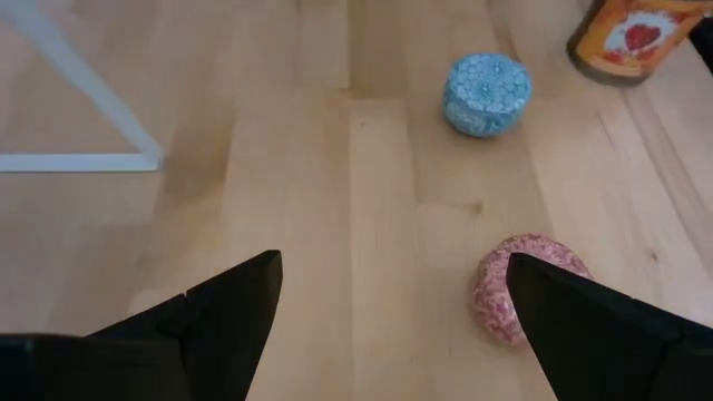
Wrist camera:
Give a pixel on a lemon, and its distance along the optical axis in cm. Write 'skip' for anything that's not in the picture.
skip
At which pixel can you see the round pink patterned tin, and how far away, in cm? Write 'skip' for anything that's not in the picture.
(496,292), 19.5 centimetres
